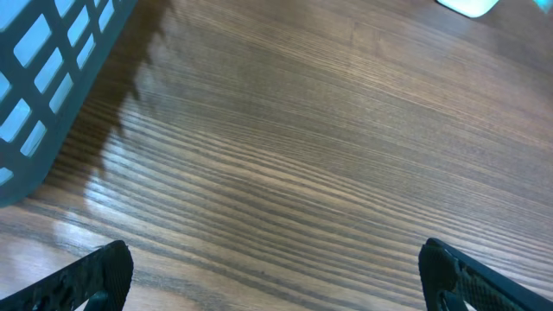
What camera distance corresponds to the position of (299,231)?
23.6 centimetres

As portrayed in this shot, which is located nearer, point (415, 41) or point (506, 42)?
point (415, 41)

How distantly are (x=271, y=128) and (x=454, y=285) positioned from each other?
0.209 meters

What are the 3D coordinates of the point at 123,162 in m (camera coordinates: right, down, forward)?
(-0.122, 0.006, 0.221)

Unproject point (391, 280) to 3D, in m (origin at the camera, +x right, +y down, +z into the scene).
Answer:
(0.098, 0.107, 0.239)

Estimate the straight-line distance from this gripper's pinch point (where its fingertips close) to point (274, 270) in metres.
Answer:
0.135

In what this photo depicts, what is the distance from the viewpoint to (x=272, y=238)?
228 millimetres

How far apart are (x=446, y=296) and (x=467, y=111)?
0.347 metres

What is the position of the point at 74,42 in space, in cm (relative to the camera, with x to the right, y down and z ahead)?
(-12.7, -7.1, 17.3)

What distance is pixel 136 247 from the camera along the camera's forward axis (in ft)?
0.658

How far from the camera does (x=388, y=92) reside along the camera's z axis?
1.078 feet

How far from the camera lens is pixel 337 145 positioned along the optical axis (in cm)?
27.9

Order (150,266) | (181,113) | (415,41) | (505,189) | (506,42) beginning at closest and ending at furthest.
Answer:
(150,266), (181,113), (505,189), (415,41), (506,42)

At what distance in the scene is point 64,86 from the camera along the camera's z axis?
0.585 feet

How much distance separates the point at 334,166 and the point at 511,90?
1.052ft

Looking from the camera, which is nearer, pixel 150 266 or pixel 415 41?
pixel 150 266

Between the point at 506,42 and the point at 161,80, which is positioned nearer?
the point at 161,80

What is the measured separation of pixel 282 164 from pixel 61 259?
0.580 ft

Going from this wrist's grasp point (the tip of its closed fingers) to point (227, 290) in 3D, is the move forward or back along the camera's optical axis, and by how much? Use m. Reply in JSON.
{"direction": "forward", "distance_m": 0.109}

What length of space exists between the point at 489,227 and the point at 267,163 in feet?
0.791

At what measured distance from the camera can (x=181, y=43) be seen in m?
0.281

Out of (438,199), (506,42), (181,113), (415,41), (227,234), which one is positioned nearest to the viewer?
(227,234)

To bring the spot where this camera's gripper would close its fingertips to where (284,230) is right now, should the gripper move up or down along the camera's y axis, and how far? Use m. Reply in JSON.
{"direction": "down", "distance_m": 0.028}

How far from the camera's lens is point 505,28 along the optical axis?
45.8cm

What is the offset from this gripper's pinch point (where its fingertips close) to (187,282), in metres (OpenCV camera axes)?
(-0.064, 0.057, 0.105)

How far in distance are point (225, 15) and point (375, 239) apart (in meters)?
0.280

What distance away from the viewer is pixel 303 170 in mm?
259
